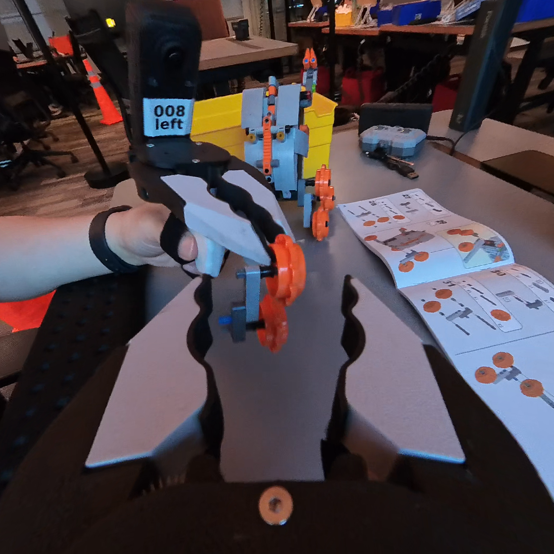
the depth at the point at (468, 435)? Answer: 0.061 m
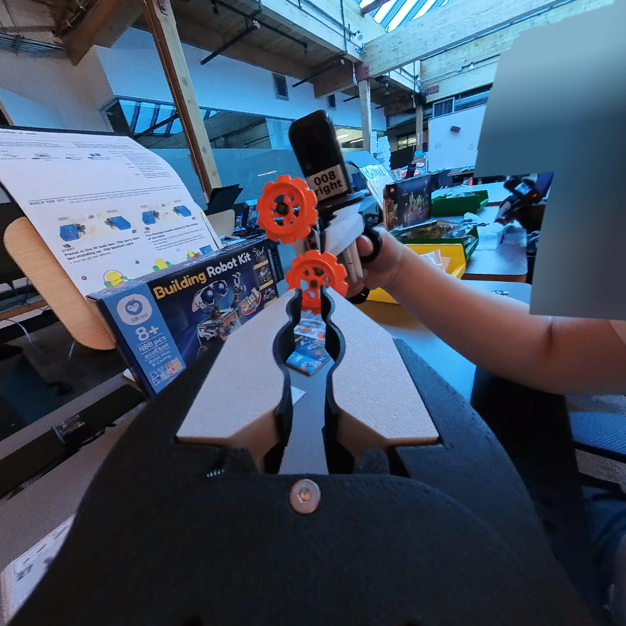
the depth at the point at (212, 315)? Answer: 0.486 m
